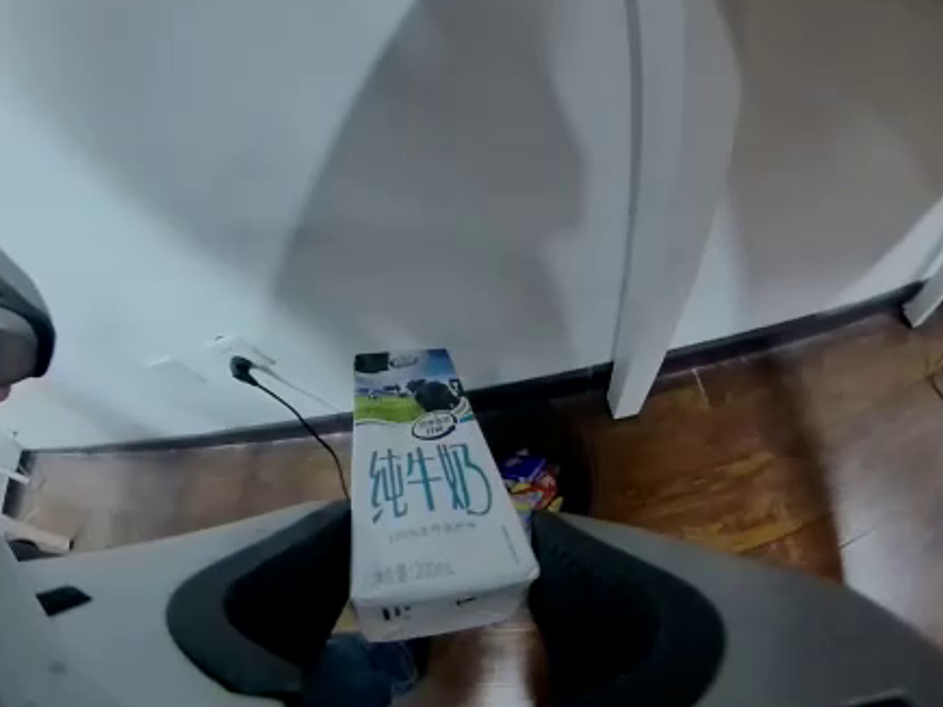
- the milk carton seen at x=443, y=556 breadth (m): 0.048
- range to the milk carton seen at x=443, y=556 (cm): 8.1
